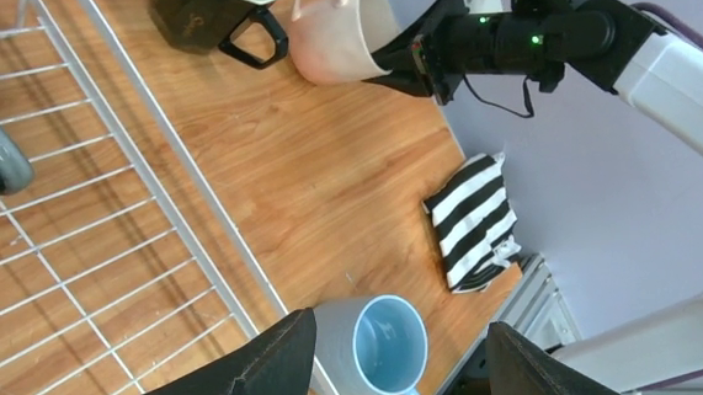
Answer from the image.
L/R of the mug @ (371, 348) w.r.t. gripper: Left.
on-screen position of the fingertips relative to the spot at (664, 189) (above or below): Below.
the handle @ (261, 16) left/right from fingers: 12 cm left.
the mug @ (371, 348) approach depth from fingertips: 17 cm.
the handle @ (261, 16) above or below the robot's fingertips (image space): Above.
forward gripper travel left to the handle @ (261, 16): 32 cm.
